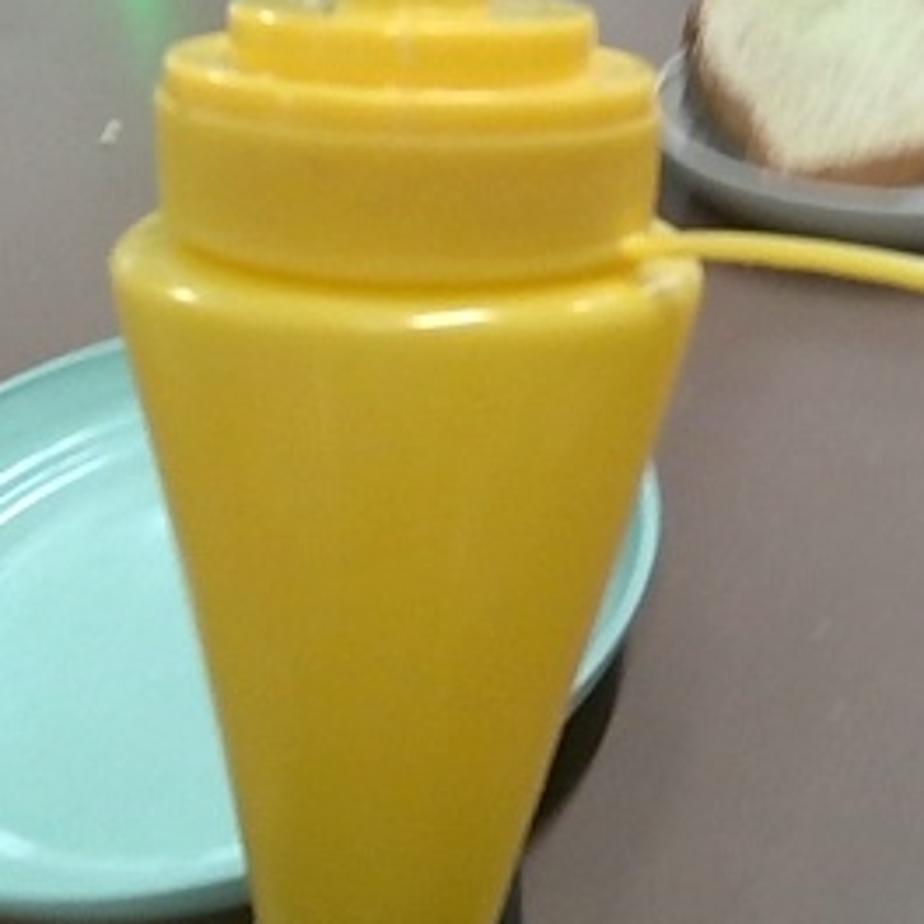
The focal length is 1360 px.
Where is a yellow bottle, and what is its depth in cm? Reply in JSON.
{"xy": [407, 355], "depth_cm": 8.2}
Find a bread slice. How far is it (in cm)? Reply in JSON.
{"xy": [845, 68], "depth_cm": 49.5}
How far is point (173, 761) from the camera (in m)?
0.27
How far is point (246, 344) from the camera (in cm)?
8.2
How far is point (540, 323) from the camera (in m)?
0.09
